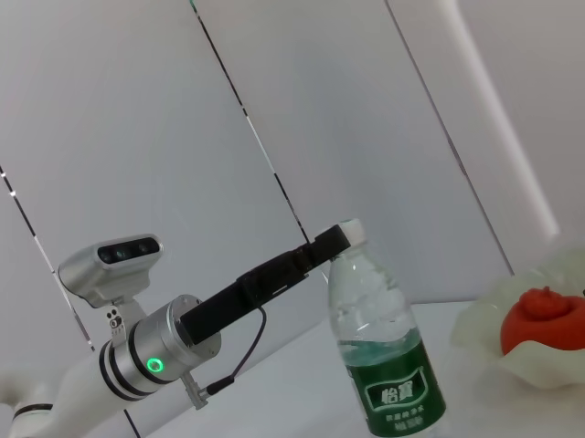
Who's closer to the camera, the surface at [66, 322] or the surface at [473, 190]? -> That would be the surface at [473, 190].
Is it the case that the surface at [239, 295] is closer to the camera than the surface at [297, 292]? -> Yes.
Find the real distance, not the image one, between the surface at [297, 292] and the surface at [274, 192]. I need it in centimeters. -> Around 19.1 cm.
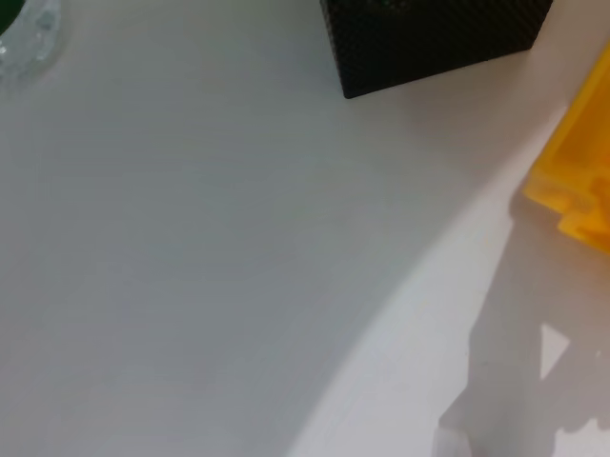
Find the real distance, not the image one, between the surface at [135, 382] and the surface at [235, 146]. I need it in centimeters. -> Around 9.4 cm.
